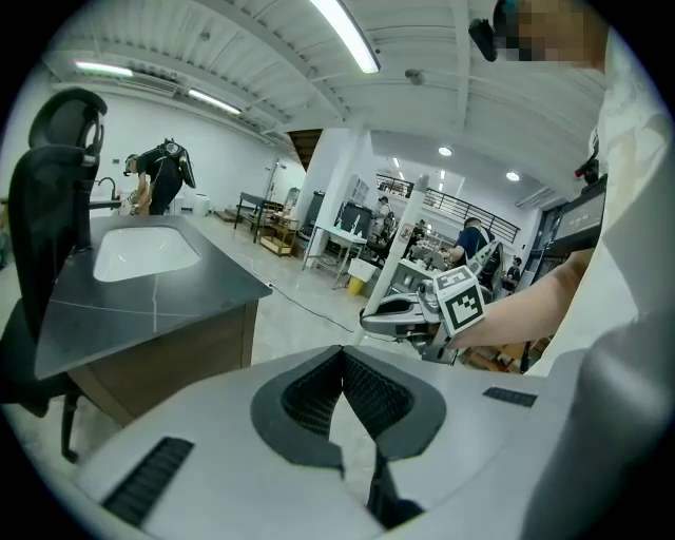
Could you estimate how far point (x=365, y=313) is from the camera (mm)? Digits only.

262

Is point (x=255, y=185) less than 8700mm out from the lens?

Yes.

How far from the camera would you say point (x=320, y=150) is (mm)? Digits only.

2701

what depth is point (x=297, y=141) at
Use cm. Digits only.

343.2

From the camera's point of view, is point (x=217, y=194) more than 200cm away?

Yes.

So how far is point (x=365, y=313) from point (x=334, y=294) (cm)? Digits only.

186.6

